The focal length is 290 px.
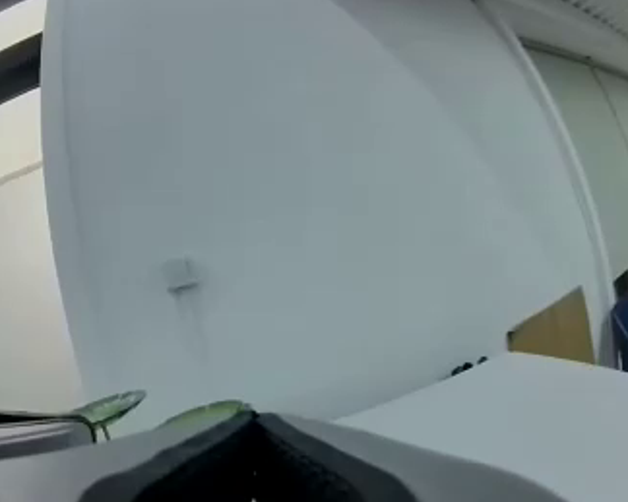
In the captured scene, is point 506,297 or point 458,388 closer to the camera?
point 458,388

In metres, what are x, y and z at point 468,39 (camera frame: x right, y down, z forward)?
(0.849, -1.094, 1.336)

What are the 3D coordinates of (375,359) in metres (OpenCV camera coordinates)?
(0.196, 0.330, 0.881)

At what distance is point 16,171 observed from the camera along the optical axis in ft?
2.997

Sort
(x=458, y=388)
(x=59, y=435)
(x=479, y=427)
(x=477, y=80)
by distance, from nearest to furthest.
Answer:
1. (x=59, y=435)
2. (x=479, y=427)
3. (x=458, y=388)
4. (x=477, y=80)

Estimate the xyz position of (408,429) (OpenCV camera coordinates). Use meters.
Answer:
(0.222, 0.386, 0.590)

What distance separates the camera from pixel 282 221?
87.5cm

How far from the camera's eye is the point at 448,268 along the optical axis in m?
1.010

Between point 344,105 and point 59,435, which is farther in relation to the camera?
point 344,105

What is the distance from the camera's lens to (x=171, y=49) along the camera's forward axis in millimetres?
868

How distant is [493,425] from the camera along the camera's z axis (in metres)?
0.502

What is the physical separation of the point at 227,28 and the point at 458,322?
1.356 metres

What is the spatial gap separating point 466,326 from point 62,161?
1461 millimetres

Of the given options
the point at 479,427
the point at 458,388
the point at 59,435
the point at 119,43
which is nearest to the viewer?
the point at 59,435

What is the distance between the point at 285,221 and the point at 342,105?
1.591 ft

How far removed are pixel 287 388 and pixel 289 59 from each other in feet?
3.681

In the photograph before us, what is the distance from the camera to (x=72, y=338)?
62.7 centimetres

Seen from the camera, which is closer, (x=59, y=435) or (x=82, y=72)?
(x=59, y=435)

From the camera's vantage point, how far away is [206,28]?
919 mm

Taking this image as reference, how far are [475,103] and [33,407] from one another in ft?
7.690

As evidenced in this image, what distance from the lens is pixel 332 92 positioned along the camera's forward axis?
1.007 m

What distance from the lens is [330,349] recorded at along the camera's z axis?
84.9 cm

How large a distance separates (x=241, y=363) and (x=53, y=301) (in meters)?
0.854
